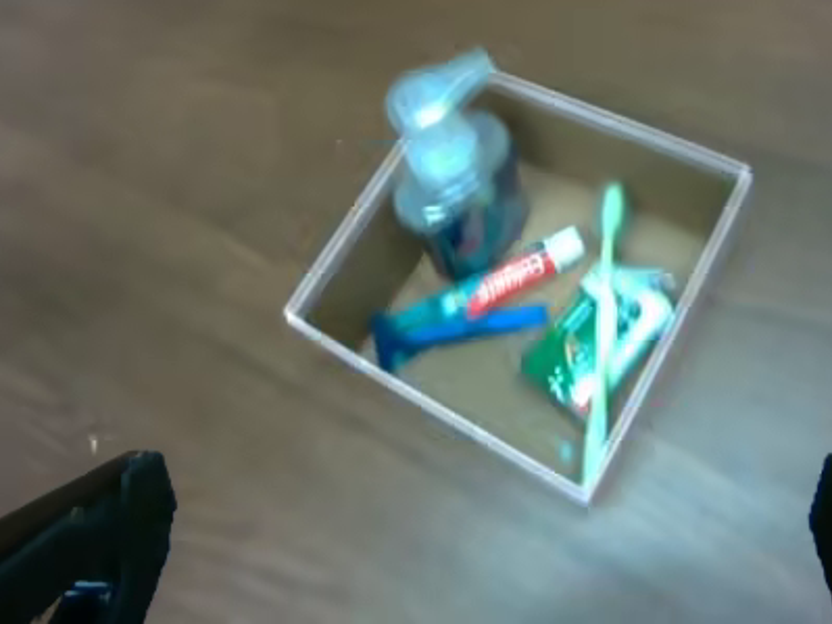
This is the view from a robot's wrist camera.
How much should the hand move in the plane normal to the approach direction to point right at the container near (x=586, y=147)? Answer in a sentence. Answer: To line the gripper up with the container near (x=586, y=147) in its own frame, it should move 63 millimetres to the right and 48 millimetres down.
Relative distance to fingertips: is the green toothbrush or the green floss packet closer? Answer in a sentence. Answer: Between the green floss packet and the green toothbrush, the end-of-arm tool is nearest to the green floss packet.
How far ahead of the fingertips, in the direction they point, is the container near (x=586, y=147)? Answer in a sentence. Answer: Counting only the direction the gripper points, the container near (x=586, y=147) is ahead of the jaw tips by 336 millimetres.
